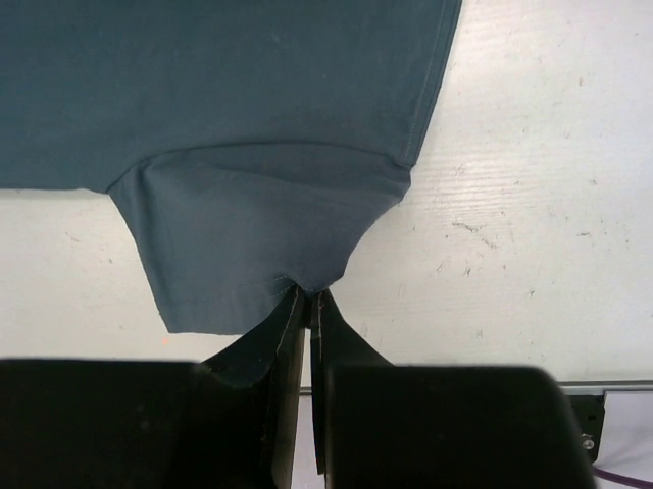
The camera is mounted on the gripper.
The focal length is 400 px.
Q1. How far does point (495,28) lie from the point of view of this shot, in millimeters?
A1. Estimated at 240 mm.

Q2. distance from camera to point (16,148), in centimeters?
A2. The camera is 30.0 cm from point (16,148).

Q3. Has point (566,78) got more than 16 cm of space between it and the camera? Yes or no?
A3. Yes.

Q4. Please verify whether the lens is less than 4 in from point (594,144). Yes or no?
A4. No.

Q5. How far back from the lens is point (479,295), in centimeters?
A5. 30.9 cm.

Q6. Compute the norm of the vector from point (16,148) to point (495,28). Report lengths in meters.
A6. Best guess: 0.348 m.

